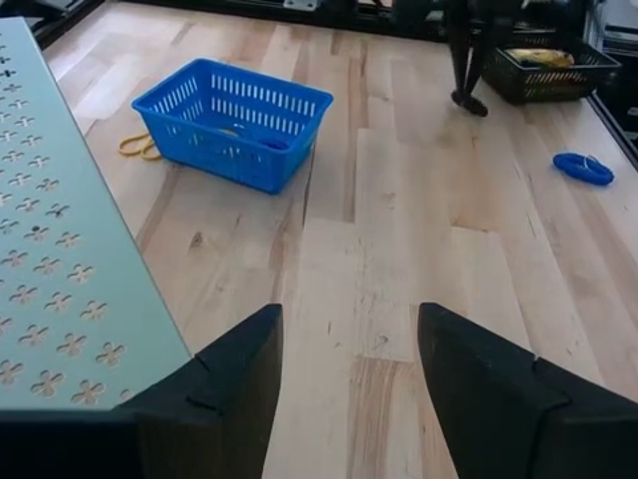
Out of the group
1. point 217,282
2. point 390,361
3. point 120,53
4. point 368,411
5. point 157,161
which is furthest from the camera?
point 120,53

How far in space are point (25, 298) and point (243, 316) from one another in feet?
0.616

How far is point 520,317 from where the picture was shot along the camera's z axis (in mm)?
324

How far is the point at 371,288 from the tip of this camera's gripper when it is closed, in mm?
222

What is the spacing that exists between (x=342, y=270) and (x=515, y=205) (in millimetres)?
195

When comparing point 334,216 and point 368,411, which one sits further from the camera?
point 334,216

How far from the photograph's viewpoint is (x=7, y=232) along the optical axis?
0.448ft

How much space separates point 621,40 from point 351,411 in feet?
2.508

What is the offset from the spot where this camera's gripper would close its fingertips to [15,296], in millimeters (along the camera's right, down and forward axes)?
(-94, -4, 9)

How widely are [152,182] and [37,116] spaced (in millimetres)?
204

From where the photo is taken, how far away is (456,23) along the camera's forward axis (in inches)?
17.97

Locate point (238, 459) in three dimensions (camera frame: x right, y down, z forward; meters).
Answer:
(-0.012, 0.034, 0.065)

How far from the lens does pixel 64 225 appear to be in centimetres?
14.1

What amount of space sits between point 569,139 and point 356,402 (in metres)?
0.428

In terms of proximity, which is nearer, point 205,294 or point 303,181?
point 205,294

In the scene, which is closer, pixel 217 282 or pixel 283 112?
pixel 217 282

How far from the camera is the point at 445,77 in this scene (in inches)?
23.08

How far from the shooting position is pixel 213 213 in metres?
0.365

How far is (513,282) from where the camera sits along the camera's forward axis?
347mm

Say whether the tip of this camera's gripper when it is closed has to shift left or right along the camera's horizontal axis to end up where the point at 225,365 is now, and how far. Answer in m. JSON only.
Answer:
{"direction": "left", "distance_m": 0.024}

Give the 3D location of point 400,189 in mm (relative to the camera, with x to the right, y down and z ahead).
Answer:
(78, -47, 412)

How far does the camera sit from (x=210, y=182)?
39.2cm

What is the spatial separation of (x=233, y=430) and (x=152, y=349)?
0.060 metres

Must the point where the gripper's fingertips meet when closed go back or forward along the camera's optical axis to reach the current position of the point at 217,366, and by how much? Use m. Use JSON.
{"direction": "back", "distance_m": 0.039}

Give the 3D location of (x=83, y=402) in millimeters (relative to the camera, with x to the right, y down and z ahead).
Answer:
(-56, 39, 101)

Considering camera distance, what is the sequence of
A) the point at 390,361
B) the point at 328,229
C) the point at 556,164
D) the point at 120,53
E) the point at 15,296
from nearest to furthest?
the point at 15,296, the point at 390,361, the point at 328,229, the point at 556,164, the point at 120,53

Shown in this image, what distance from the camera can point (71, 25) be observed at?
57.6cm
